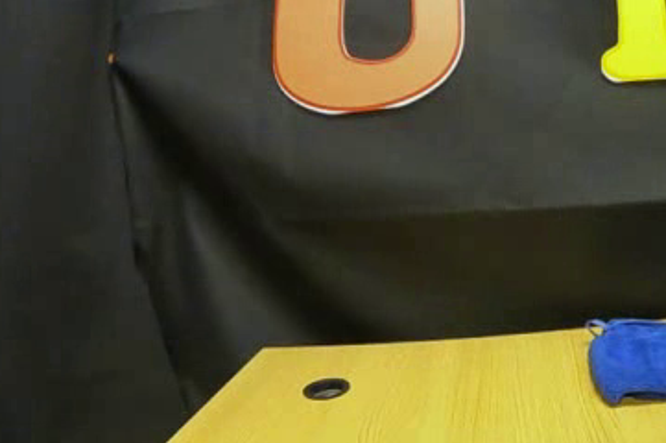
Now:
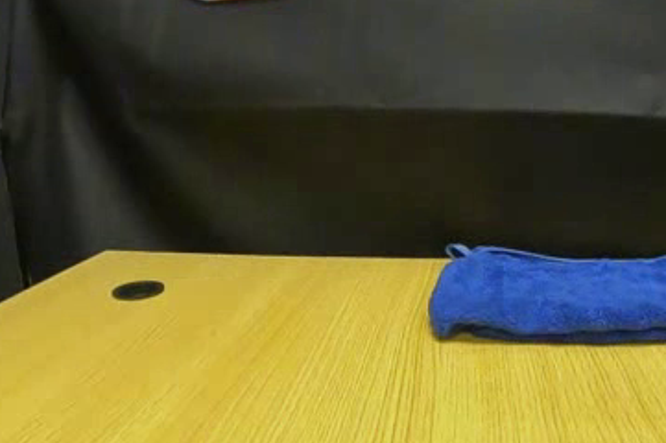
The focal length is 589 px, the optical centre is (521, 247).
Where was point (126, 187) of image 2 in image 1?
[268, 289]
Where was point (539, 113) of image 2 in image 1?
[649, 201]
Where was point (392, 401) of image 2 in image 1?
out of view
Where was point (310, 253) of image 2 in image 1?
[460, 333]
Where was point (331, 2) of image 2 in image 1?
[448, 111]
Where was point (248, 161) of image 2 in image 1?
[393, 258]
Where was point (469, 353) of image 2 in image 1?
[637, 414]
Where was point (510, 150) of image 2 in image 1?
[627, 234]
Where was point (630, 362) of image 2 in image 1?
out of view
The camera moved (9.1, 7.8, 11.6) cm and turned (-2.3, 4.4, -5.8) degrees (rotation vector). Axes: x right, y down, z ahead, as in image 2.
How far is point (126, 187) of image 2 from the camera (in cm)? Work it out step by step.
In image 1: (268, 289)
Lens distortion: too large to triangulate
Depth by eye ≈ 63.2 cm
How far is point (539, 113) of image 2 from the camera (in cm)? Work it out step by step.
In image 1: (649, 201)
Lens distortion: too large to triangulate
Depth by eye ≈ 59.5 cm
